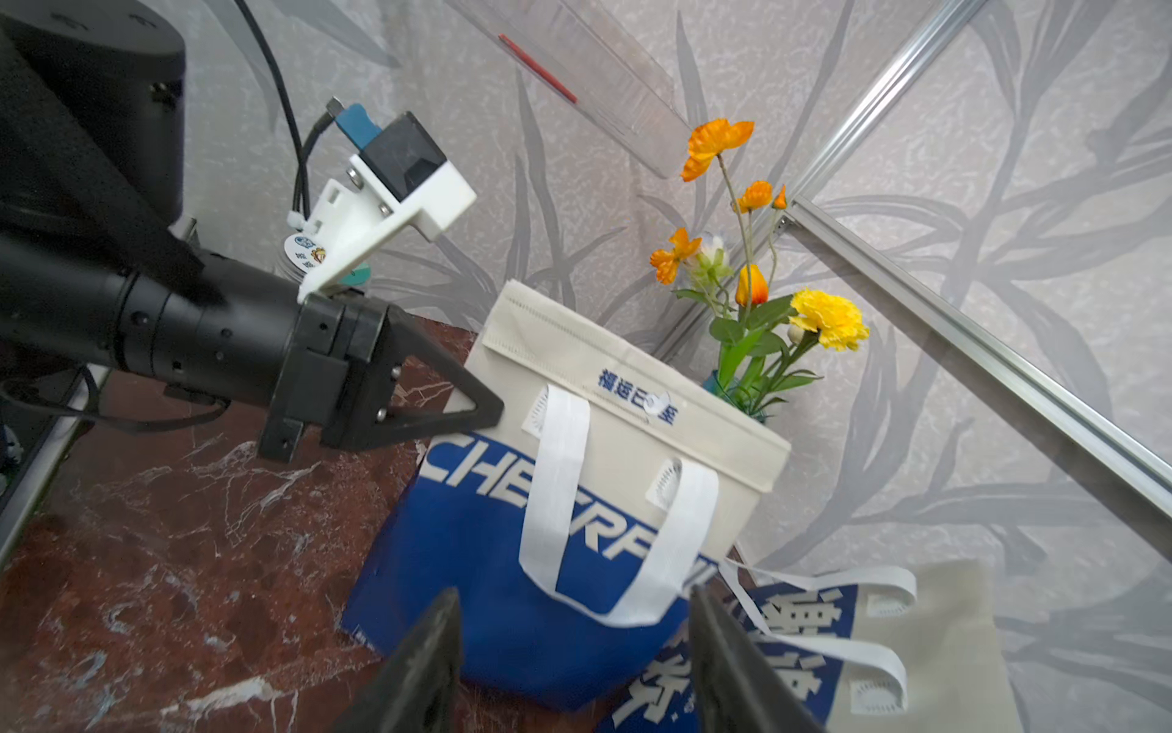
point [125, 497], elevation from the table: 0.0 centimetres.
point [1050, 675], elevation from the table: 20.2 centimetres.
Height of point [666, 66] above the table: 39.3 centimetres.
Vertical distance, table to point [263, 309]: 20.5 centimetres.
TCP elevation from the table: 26.4 centimetres.
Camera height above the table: 34.6 centimetres.
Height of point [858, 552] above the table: 12.3 centimetres.
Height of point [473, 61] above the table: 28.0 centimetres.
